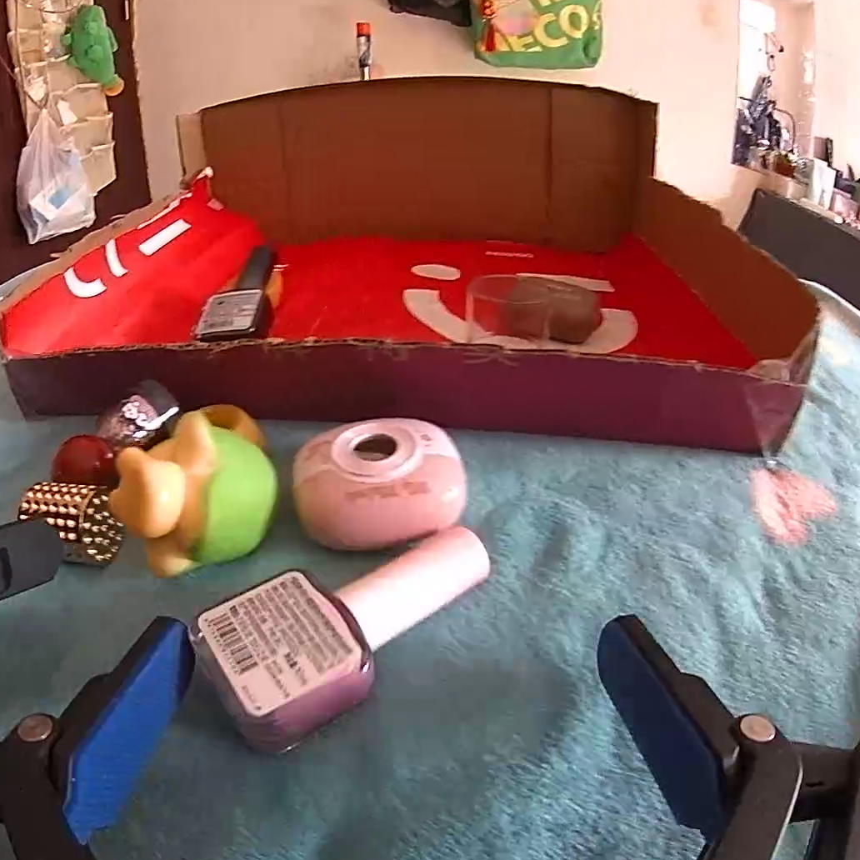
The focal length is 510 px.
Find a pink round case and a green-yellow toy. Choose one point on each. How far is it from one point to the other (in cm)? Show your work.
Pink round case: at (381, 482), depth ≈ 13.8 cm
Green-yellow toy: at (206, 494), depth ≈ 12.4 cm
Difference across the image ≈ 4.4 cm
Depth difference = 13.8 - 12.4 = 1.4 cm
Distance = √(difference across the image² + depth difference²) = √(4.4² + 1.4²) = 4.6 cm
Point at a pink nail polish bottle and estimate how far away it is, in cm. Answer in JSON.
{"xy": [310, 640], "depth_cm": 10.1}
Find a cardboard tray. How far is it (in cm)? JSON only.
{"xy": [393, 390], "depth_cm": 17.5}
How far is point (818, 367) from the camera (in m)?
0.24
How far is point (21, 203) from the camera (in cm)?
75.1
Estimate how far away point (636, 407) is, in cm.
16.5
